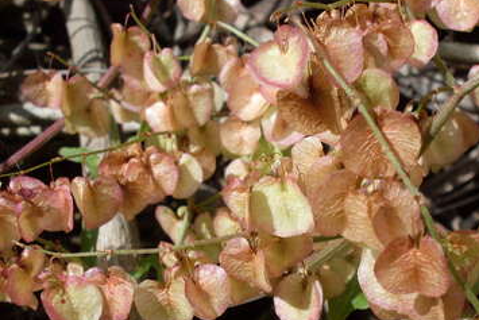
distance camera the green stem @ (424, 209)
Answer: 18.4 cm.
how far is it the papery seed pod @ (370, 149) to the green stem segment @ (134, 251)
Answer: 5.3 cm.
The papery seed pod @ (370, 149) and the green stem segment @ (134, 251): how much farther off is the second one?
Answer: 3.0 cm.
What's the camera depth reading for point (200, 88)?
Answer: 26.2 cm.
